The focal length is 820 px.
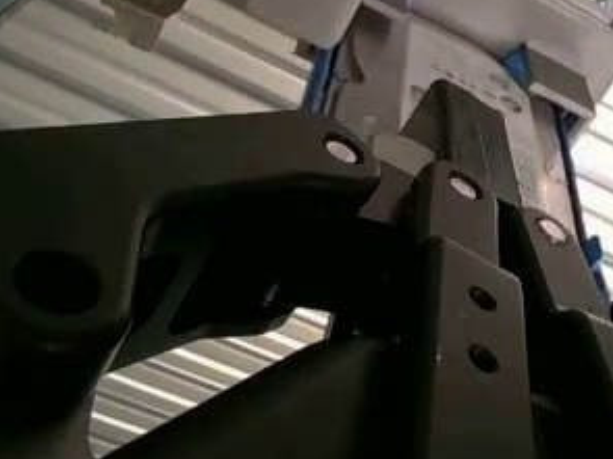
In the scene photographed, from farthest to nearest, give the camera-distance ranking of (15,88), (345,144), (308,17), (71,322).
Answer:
(15,88)
(308,17)
(345,144)
(71,322)

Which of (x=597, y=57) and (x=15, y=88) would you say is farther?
(x=15, y=88)

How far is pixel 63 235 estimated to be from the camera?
7.8 cm

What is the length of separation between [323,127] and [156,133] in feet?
0.089

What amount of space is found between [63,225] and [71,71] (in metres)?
0.346

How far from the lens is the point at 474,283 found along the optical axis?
9.4 centimetres

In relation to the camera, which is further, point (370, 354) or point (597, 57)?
point (597, 57)

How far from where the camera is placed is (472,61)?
33.9cm

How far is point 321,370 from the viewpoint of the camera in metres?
0.083

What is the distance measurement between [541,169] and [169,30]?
0.187 meters

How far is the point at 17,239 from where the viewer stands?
7.6 cm

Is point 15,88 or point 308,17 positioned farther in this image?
point 15,88

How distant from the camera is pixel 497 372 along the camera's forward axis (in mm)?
81

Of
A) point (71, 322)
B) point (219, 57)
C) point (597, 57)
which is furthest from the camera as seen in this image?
point (219, 57)

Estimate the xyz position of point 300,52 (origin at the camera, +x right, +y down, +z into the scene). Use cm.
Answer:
(-0.2, -7.2, 33.3)

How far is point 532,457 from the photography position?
2.83 inches

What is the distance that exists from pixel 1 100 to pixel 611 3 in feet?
0.964

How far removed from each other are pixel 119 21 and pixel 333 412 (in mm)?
195

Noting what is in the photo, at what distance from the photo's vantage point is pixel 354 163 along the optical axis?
0.114 metres

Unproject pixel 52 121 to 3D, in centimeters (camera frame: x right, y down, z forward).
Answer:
(-12.4, -5.5, 42.6)

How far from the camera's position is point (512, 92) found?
334mm

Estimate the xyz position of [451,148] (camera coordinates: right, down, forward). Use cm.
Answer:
(2.4, -1.4, 13.6)

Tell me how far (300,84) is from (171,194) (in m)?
0.311
